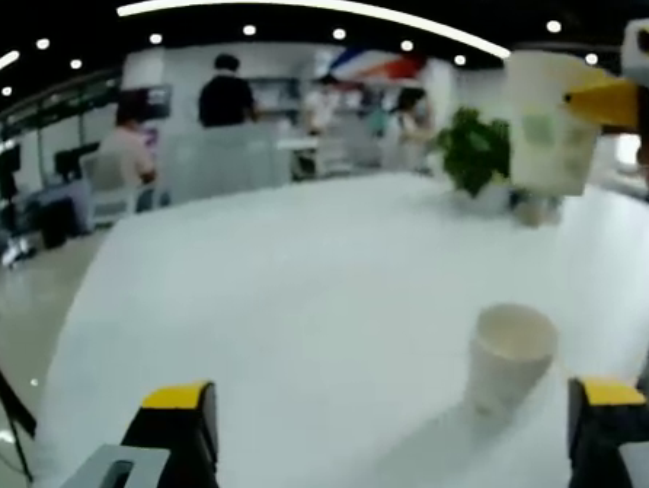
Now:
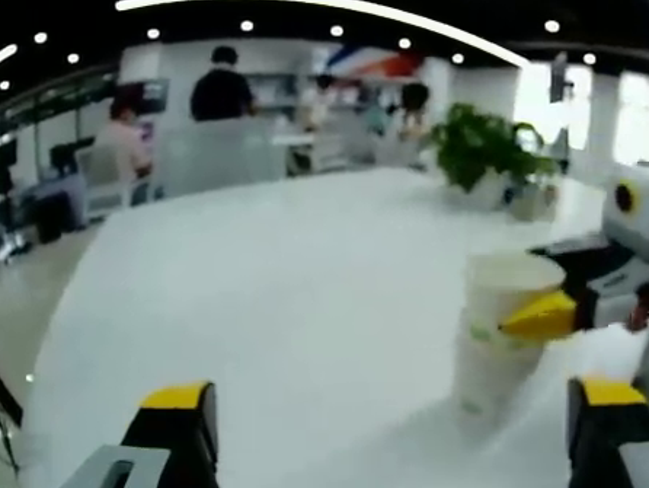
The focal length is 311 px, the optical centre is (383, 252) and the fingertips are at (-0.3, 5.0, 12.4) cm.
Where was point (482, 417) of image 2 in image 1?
[491, 418]
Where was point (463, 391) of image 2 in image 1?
[475, 395]
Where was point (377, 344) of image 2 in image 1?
[388, 351]
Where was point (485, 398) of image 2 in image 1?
[495, 400]
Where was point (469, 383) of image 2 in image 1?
[481, 388]
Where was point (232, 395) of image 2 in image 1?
[234, 399]
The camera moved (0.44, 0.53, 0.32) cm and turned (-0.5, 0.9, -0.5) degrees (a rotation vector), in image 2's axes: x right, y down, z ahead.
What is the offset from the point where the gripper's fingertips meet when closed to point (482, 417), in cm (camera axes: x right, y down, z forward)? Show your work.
Match in image 1: (491, 418)
Lens distortion: too large to triangulate
Estimated depth ≈ 23.2 cm
Right of the camera ≈ 8.5 cm
Down from the camera ≈ 14.2 cm
Offset = (right, down, depth) − fingertips = (8.5, 14.2, 23.2) − (-0.3, 5.0, 12.4) = (8.8, 9.2, 10.8) cm
Between the fingers? no
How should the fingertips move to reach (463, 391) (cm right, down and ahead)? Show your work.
Match in image 1: (475, 395)
Lens distortion: too large to triangulate
Estimated depth ≈ 23.0 cm
Right of the camera ≈ 6.5 cm
Down from the camera ≈ 11.3 cm
Offset = (right, down, depth) − fingertips = (6.5, 11.3, 23.0) − (-0.3, 5.0, 12.4) = (6.8, 6.3, 10.6) cm
Between the fingers? no
